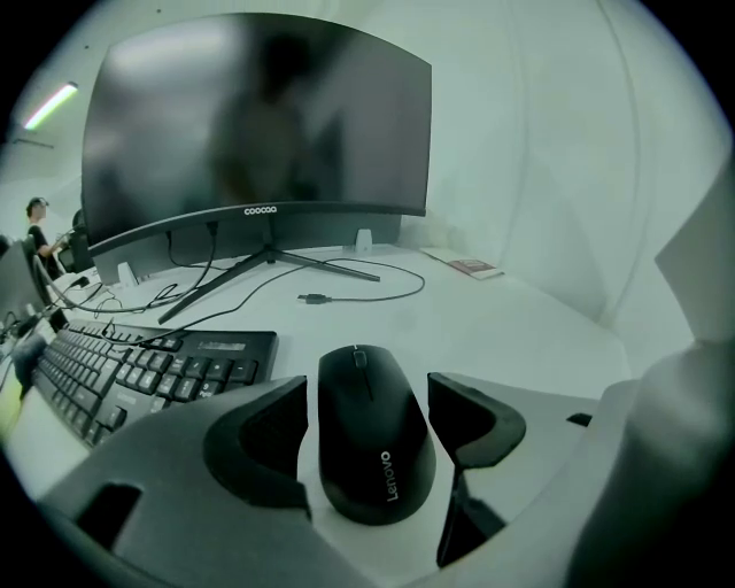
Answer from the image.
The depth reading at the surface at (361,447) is 6.5 cm.
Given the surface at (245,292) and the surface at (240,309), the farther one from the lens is the surface at (245,292).
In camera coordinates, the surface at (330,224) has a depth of 36.0 cm.
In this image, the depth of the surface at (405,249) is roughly 46.9 cm.
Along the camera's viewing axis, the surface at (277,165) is 18.1 cm out.
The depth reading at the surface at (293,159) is 18.7 cm.
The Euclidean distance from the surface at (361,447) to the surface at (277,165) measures 29.1 cm.
